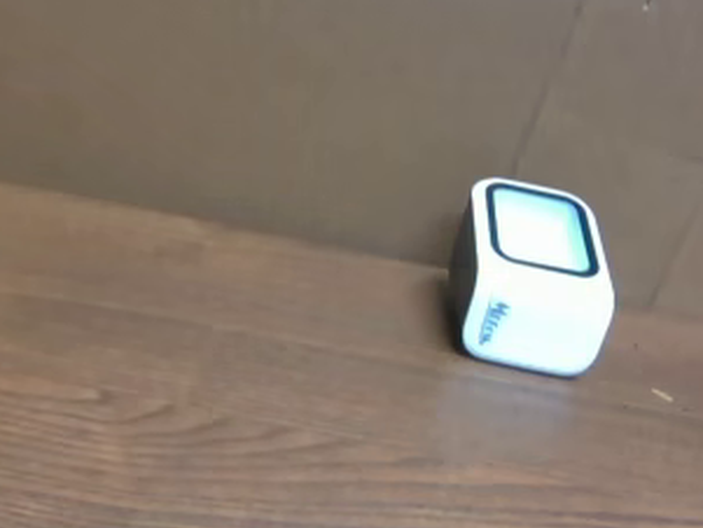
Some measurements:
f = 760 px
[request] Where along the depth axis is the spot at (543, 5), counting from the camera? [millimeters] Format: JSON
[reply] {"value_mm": 570}
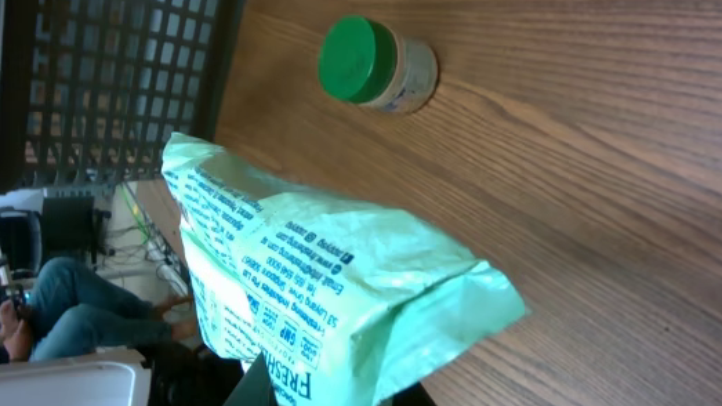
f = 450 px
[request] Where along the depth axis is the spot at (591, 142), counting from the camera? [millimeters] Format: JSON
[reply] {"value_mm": 307}
